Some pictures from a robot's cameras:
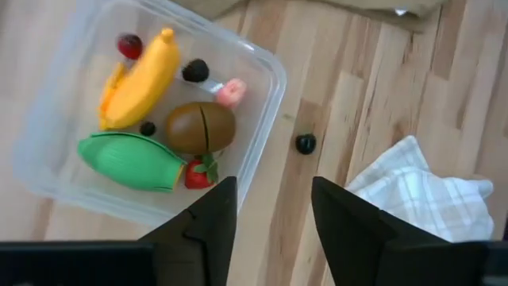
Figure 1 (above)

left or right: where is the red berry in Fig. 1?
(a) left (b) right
(a) left
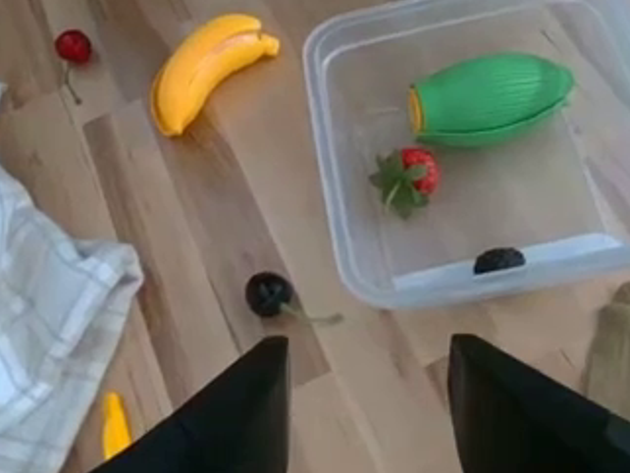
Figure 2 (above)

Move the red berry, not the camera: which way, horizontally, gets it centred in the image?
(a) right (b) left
(a) right
